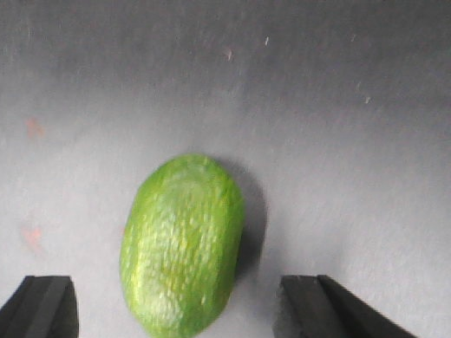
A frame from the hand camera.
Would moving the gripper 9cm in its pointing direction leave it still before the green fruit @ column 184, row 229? nope
